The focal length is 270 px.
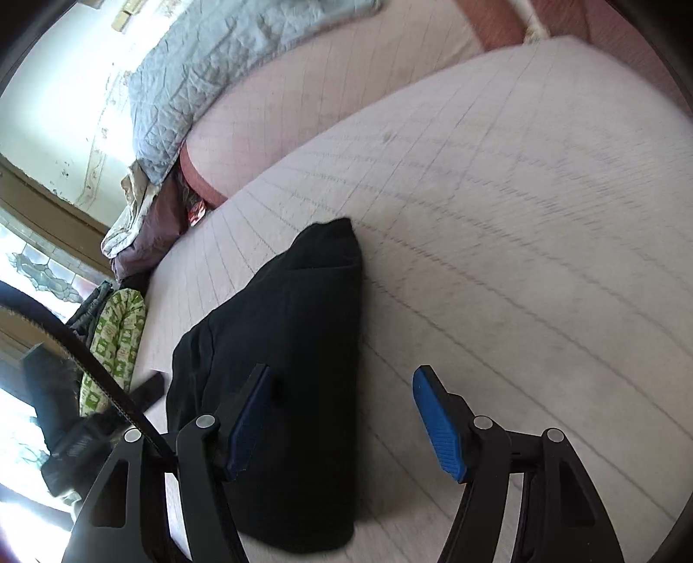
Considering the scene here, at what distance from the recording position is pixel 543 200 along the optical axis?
0.13m

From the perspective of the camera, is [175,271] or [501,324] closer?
[501,324]

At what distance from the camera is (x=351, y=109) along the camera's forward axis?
14.83 inches

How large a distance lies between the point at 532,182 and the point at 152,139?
0.73 metres

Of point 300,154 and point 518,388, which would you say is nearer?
point 518,388

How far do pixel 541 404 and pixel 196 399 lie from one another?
227mm

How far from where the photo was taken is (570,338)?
0.09 m

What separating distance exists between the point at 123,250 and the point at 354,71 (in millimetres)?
851

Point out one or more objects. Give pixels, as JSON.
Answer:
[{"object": "grey-blue quilt", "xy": [208, 74]}]

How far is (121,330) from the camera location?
0.55 meters

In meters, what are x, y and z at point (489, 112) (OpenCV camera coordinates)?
(0.139, -0.175, 0.178)

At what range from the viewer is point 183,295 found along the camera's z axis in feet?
1.47

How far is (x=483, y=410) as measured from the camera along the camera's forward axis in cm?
11.0

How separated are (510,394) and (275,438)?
11.6 cm

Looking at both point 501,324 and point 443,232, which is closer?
point 501,324

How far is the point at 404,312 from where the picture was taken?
164mm

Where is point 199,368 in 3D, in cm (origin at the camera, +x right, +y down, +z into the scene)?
(-11.8, 5.8, 19.0)

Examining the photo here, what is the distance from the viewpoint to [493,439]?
0.206ft
